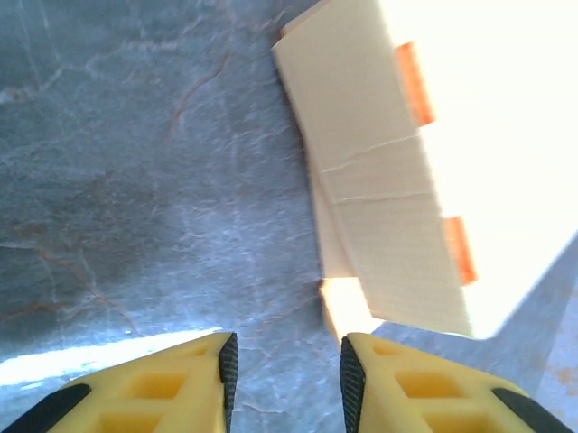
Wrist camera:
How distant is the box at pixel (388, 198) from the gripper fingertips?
5.1 cm

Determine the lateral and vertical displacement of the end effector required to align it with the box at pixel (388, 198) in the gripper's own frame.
right: 2.9 cm / up: 3.2 cm

